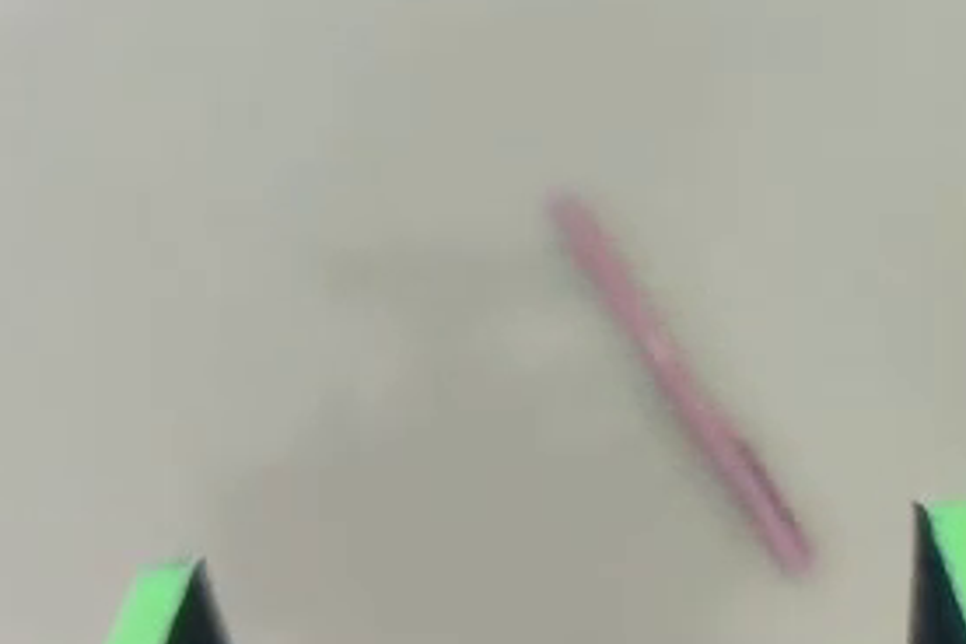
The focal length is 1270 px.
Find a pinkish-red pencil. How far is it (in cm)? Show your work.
Pixel: (726, 449)
Edges: (555, 197), (806, 568)
Size in pixels = sqrt((806 - 555)^2 + (568 - 197)^2) = 448 px
Real size ≈ 14.3 cm
Distance = focal length * real size / size in pixels = 1270 * 14.3 / 448 = 40.5 cm
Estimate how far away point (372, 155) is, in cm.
40.7
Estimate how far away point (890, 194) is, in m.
0.401
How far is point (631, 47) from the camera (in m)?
0.409
